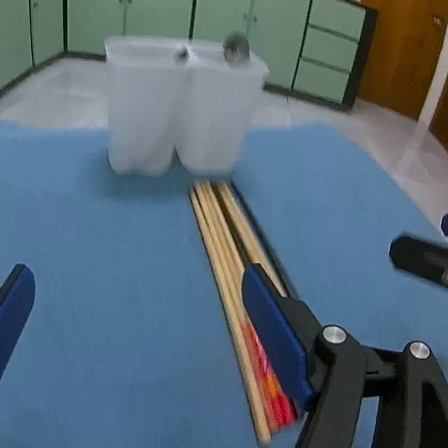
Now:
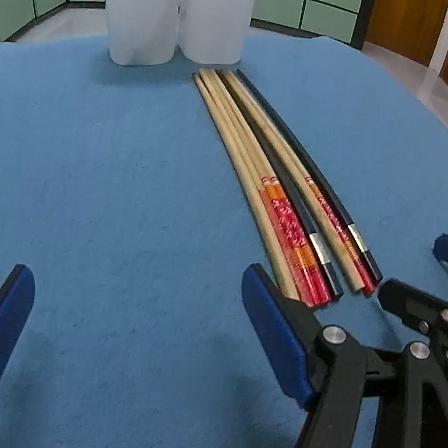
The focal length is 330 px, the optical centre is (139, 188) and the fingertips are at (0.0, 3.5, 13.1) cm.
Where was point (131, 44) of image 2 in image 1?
[130, 156]
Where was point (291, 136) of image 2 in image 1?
[275, 260]
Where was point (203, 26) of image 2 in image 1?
[200, 138]
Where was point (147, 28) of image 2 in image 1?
[148, 141]
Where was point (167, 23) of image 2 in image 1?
[167, 136]
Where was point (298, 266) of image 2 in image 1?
[268, 394]
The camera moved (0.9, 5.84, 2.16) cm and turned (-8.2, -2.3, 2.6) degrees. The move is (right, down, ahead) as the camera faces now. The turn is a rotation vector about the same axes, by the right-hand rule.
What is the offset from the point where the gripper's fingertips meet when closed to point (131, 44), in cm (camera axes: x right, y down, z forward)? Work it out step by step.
Same point in image 1: (130, 156)
Lens distortion: too large to triangulate
Depth by eye: about 29.2 cm
Right of the camera: about -0.8 cm
Down from the camera: about -13.7 cm
Offset = (right, down, depth) - fingertips = (-0.8, -13.7, 29.2) - (0.0, 3.5, 13.1) = (-0.8, -17.2, 16.1) cm
Between the fingers? no
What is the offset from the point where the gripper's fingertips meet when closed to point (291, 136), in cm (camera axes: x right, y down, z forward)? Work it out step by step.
Same point in image 1: (275, 260)
Lens distortion: too large to triangulate
Depth by eye: about 23.2 cm
Right of the camera: about 11.7 cm
Down from the camera: about -4.0 cm
Offset = (right, down, depth) - fingertips = (11.7, -4.0, 23.2) - (0.0, 3.5, 13.1) = (11.7, -7.5, 10.1) cm
Between the fingers? no
